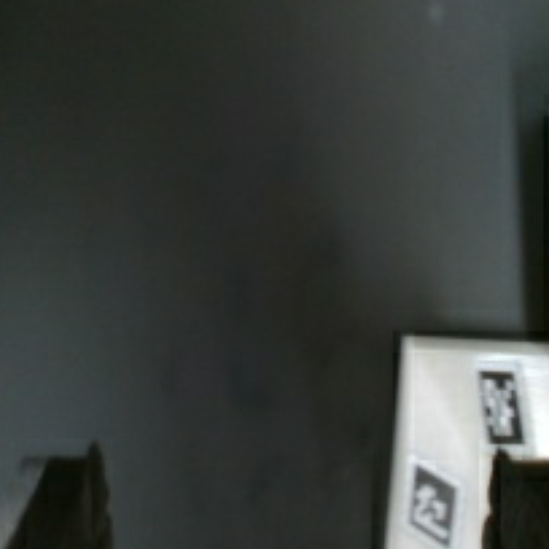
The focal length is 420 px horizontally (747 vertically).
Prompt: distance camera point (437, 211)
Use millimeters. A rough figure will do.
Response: 204

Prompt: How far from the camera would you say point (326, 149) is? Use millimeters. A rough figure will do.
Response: 192

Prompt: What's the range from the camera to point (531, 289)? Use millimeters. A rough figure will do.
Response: 218

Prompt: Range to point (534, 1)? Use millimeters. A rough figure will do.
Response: 193

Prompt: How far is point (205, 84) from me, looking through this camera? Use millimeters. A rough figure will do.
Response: 180

